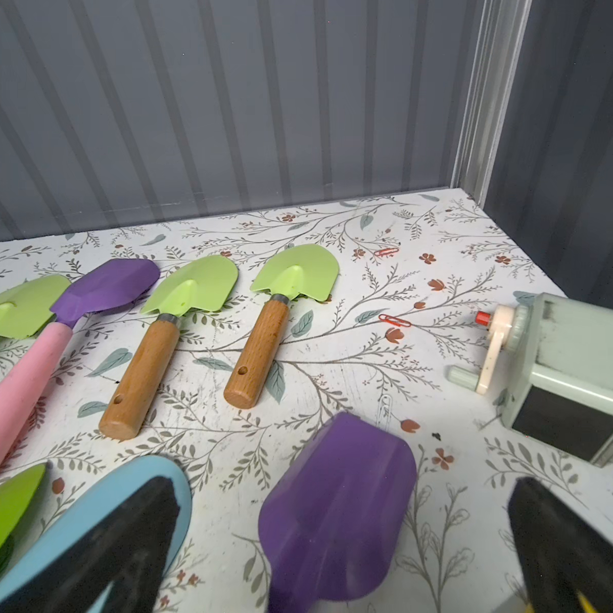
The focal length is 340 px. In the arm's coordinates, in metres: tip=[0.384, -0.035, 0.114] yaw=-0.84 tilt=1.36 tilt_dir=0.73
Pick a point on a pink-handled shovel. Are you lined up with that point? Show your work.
Pink-handled shovel: at (338, 509)
Spot straight below the gripper: (348, 589)
Offset right in the picture ~ -0.005 m
Offset up in the picture ~ 0.029 m
Picture right, in the arm's axes = (cos(yaw), sin(yaw)) = (cos(-0.84), sin(-0.84)) = (0.667, -0.745)
Picture up, in the arm's axes = (-sin(yaw), cos(yaw)) = (0.745, 0.667)
Move = offset right * picture right + offset up * picture up = -0.005 * (0.667, -0.745) + 0.029 * (0.745, 0.667) = (0.018, 0.023) m
New position = tip + move = (0.384, -0.035) + (0.018, 0.023) = (0.402, -0.012) m
Length of the move = sqrt(0.018**2 + 0.023**2) = 0.029 m
Lined up (within 0.02 m)? 0.029 >= 0.02, so no
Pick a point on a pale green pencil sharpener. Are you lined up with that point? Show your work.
Pale green pencil sharpener: at (572, 376)
Spot straight below the gripper: (348, 589)
Offset right in the picture ~ 0.118 m
Offset up in the picture ~ 0.076 m
Picture right, in the arm's axes = (cos(yaw), sin(yaw)) = (cos(-0.84), sin(-0.84)) = (0.667, -0.745)
Picture up, in the arm's axes = (-sin(yaw), cos(yaw)) = (0.745, 0.667)
Move = offset right * picture right + offset up * picture up = 0.118 * (0.667, -0.745) + 0.076 * (0.745, 0.667) = (0.135, -0.037) m
New position = tip + move = (0.384, -0.035) + (0.135, -0.037) = (0.519, -0.072) m
Length of the move = sqrt(0.135**2 + (-0.037)**2) = 0.140 m
Lined up (within 0.02 m)? 0.140 >= 0.02, so no
